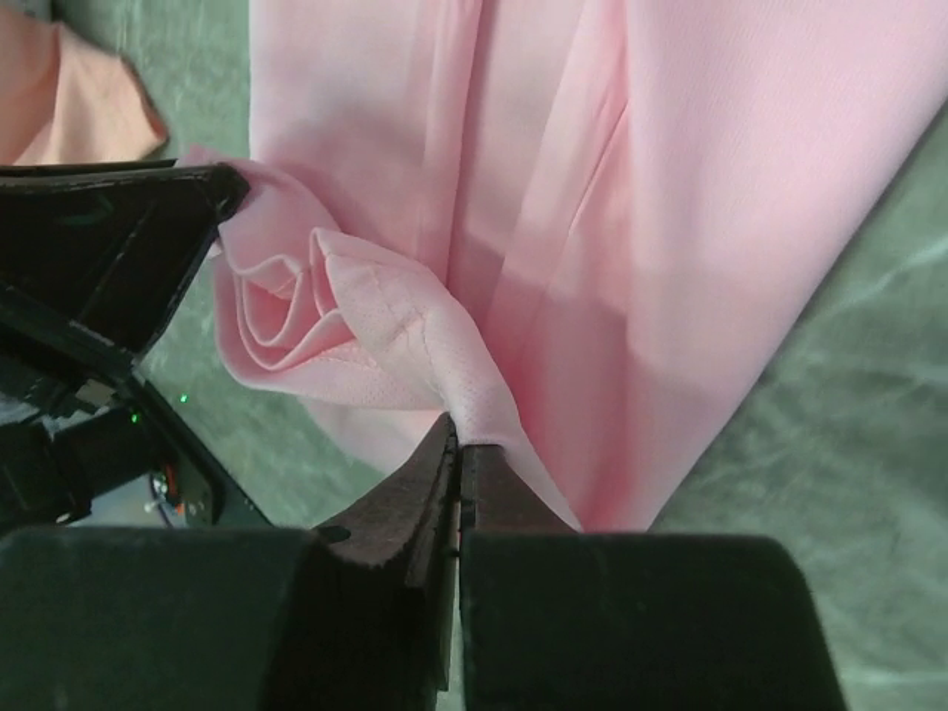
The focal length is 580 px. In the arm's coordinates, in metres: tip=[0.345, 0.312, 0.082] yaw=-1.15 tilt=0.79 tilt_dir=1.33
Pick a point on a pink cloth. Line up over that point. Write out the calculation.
Pink cloth: at (544, 221)
Where the gripper would land: (590, 345)
Gap right in the picture ≈ -0.021 m
Gap up in the picture ≈ 0.040 m
Picture right, in the arm's axes = (cos(yaw), sin(yaw)) = (cos(-1.15), sin(-1.15)) = (0.408, -0.913)
Picture up, in the arm's axes = (-sin(yaw), cos(yaw)) = (0.913, 0.408)
Move = gap right × picture right + gap up × picture up = -0.021 × (0.408, -0.913) + 0.040 × (0.913, 0.408) = (0.028, 0.035) m
New position = tip + move = (0.345, 0.312) + (0.028, 0.035) = (0.373, 0.347) m
Length of the move = √(0.028² + 0.035²) = 0.045 m
Lined up already (within 0.02 m)? 0.045 ≥ 0.02, so no
